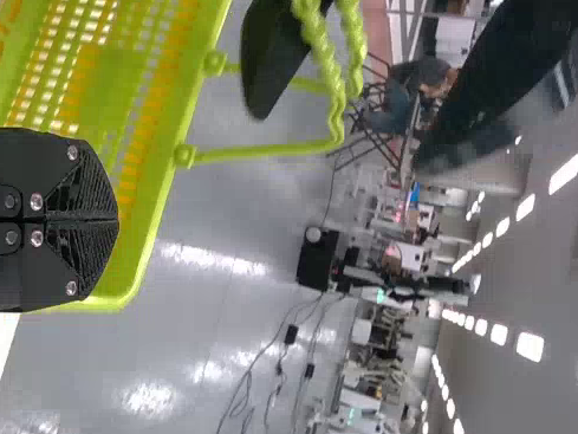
Question: Depth of the spot at pixel (176, 257) minus depth of the spot at pixel (99, 387), in m? Digits only.
Answer: 0.39

Question: Depth of the spot at pixel (285, 279) minus depth of the spot at pixel (180, 393), in m? Digits only.
Answer: 1.52

Question: Depth of the spot at pixel (23, 426) minus depth of the spot at pixel (43, 153), in m? Digits only.
Answer: 1.34

Question: For this image, determine the depth of the spot at pixel (365, 109). Report lengths in m. Digits only.
Answer: 4.71

Question: need distance the spot at pixel (43, 153) to the spot at pixel (285, 279)
Report lengths in m. Digits only.
Answer: 4.00

